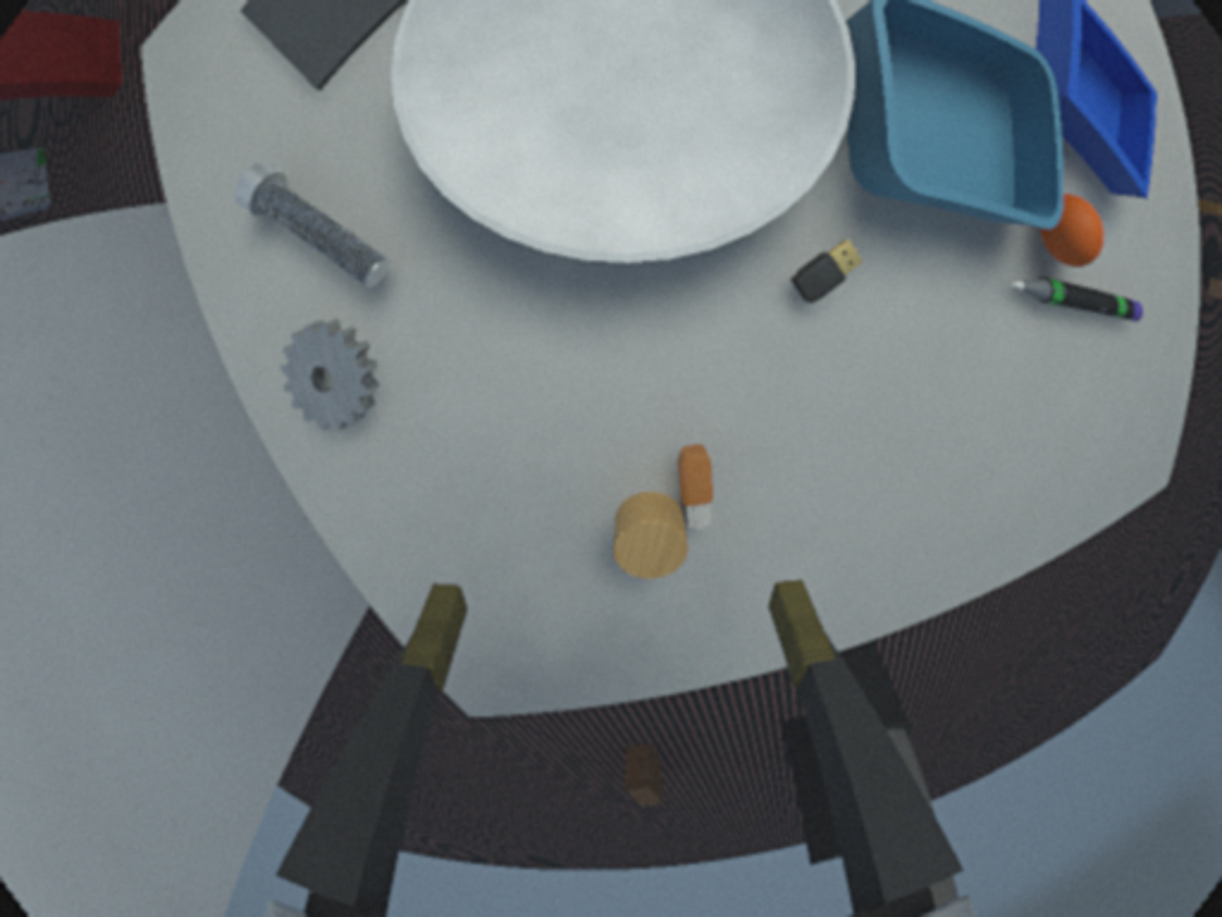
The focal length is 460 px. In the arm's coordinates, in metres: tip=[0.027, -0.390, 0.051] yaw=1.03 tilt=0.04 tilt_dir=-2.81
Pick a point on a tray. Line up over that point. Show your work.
Tray: at (953, 115)
Spot straight below the gripper: (622, 462)
Error right in the picture ≈ 0.160 m
Error up in the picture ≈ 0.186 m
Picture right, in the arm's axes = (cos(yaw), sin(yaw)) = (cos(1.03), sin(1.03)) = (0.515, 0.857)
Picture up, in the arm's axes = (-sin(yaw), cos(yaw)) = (-0.857, 0.515)
Move = error right × picture right + error up × picture up = 0.160 × (0.515, 0.857) + 0.186 × (-0.857, 0.515) = (-0.077, 0.233) m
New position = tip + move = (0.027, -0.390) + (-0.077, 0.233) = (-0.050, -0.157) m
Distance to move = √((-0.077)² + 0.233²) = 0.245 m
Lined up to begin with (within 0.02 m)? 0.245 ≥ 0.02, so no
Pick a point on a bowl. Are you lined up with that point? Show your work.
Bowl: at (624, 115)
Spot straight below the gripper: (622, 462)
Error right in the picture ≈ 0.003 m
Error up in the picture ≈ 0.158 m
Picture right, in the arm's axes = (cos(yaw), sin(yaw)) = (cos(1.03), sin(1.03)) = (0.515, 0.857)
Picture up, in the arm's axes = (-sin(yaw), cos(yaw)) = (-0.857, 0.515)
Move = error right × picture right + error up × picture up = 0.003 × (0.515, 0.857) + 0.158 × (-0.857, 0.515) = (-0.134, 0.084) m
New position = tip + move = (0.027, -0.390) + (-0.134, 0.084) = (-0.107, -0.306) m
Distance to move = √((-0.134)² + 0.084²) = 0.158 m
Lined up (within 0.02 m)? 0.158 ≥ 0.02, so no
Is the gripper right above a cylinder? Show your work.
Cylinder: at (650, 536)
Spot straight below the gripper: (622, 462)
Error right in the picture ≈ 0.014 m
Error up in the picture ≈ -0.025 m
Picture right, in the arm's axes = (cos(yaw), sin(yaw)) = (cos(1.03), sin(1.03)) = (0.515, 0.857)
Picture up, in the arm's axes = (-sin(yaw), cos(yaw)) = (-0.857, 0.515)
Move = error right × picture right + error up × picture up = 0.014 × (0.515, 0.857) + (-0.025) × (-0.857, 0.515) = (0.029, -0.001) m
New position = tip + move = (0.027, -0.390) + (0.029, -0.001) = (0.056, -0.391) m
Distance to move = √(0.029² + (-0.001)²) = 0.029 m
Lined up (within 0.02 m)? 0.029 ≥ 0.02, so no
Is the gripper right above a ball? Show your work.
Ball: at (1072, 237)
Spot straight below the gripper: (622, 462)
Error right in the picture ≈ 0.224 m
Error up in the picture ≈ 0.140 m
Picture right, in the arm's axes = (cos(yaw), sin(yaw)) = (cos(1.03), sin(1.03)) = (0.515, 0.857)
Picture up, in the arm's axes = (-sin(yaw), cos(yaw)) = (-0.857, 0.515)
Move = error right × picture right + error up × picture up = 0.224 × (0.515, 0.857) + 0.140 × (-0.857, 0.515) = (-0.005, 0.264) m
New position = tip + move = (0.027, -0.390) + (-0.005, 0.264) = (0.022, -0.126) m
Distance to move = √((-0.005)² + 0.264²) = 0.264 m
Lined up (within 0.02 m)? 0.264 ≥ 0.02, so no
